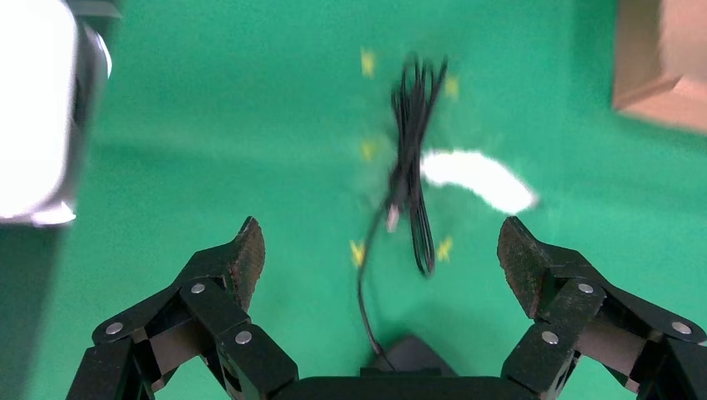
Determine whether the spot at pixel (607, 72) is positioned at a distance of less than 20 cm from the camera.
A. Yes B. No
B. No
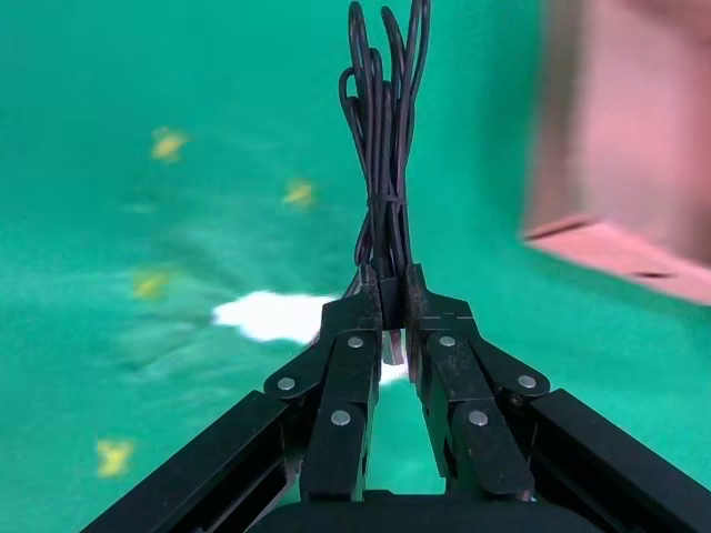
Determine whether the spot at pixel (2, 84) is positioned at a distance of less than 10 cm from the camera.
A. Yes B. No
B. No
